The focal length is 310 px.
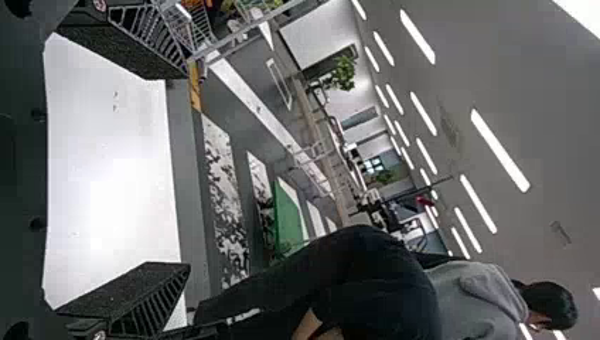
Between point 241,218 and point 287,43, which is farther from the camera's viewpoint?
point 287,43

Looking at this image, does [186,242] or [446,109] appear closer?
[186,242]

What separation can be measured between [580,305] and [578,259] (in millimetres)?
793

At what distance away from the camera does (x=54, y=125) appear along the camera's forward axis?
441mm

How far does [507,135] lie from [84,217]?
426.1cm

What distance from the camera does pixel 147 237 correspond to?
51.4 centimetres

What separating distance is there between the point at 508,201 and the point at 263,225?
3.689 metres

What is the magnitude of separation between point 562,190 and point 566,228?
1.700 ft

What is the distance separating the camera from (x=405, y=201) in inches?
253.34

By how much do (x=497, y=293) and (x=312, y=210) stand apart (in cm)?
339.5

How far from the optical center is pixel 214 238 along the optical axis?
2028 millimetres

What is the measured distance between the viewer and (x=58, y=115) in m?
0.454

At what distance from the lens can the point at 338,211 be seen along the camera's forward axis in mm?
6277

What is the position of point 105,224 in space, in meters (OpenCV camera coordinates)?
(-0.294, 0.082, 0.450)

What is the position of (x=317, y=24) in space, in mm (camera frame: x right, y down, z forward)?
(279, -3118, 6640)

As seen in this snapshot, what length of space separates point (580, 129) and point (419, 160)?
4.595 meters

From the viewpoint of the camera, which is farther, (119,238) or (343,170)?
(343,170)

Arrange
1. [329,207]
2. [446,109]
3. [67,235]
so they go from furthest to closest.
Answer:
[329,207]
[446,109]
[67,235]

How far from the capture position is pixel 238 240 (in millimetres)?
2311

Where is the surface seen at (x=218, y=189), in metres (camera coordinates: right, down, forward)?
(-0.660, 0.157, 2.355)

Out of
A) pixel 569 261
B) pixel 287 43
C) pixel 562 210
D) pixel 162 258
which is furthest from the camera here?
pixel 287 43

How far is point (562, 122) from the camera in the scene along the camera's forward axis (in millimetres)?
2628

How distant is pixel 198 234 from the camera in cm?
188.6
